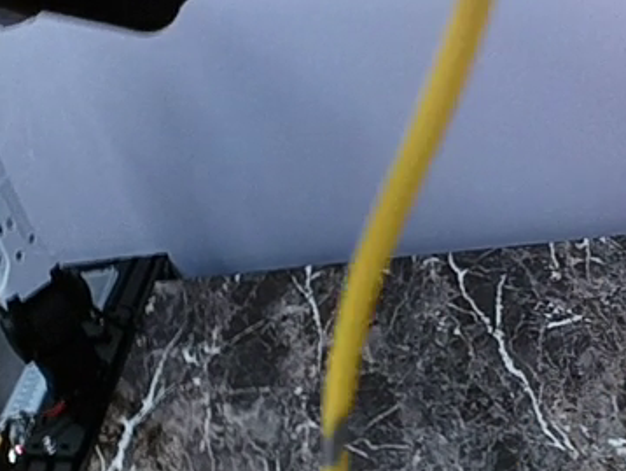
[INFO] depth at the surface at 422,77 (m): 0.62
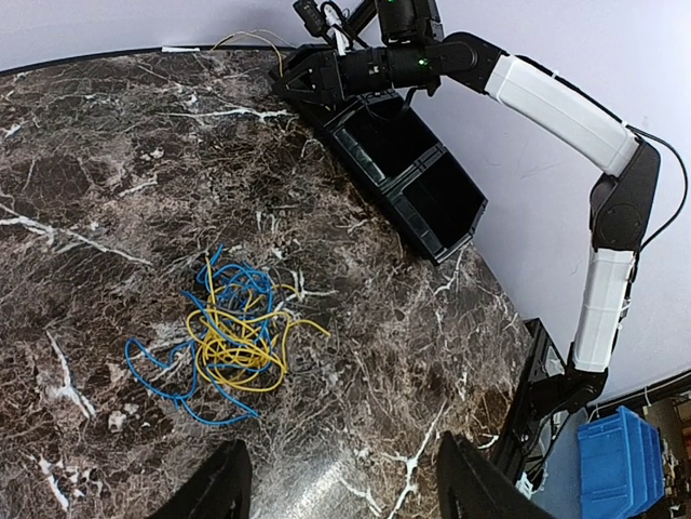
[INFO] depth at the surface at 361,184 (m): 0.51
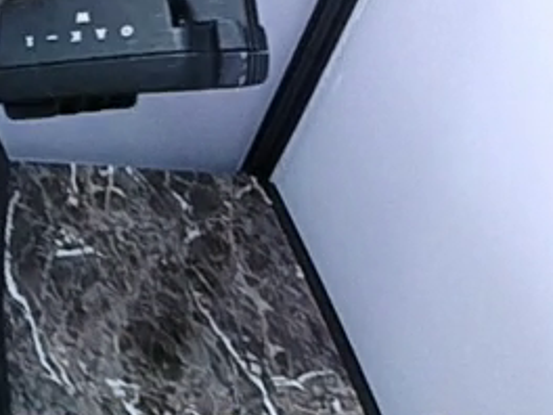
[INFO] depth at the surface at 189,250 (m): 0.73
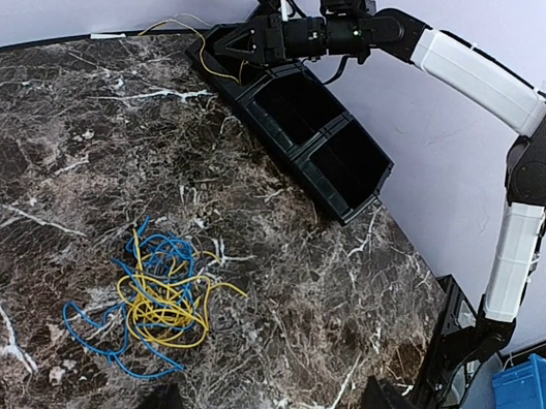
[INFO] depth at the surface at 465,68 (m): 0.36
